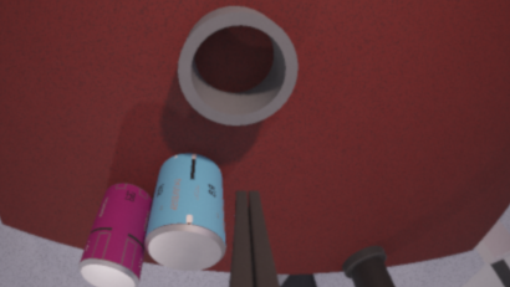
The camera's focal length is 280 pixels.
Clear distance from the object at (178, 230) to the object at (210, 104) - 6.8 centimeters
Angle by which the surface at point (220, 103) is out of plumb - 0 deg
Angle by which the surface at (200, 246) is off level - 0 deg
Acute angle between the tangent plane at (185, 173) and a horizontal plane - 90 deg
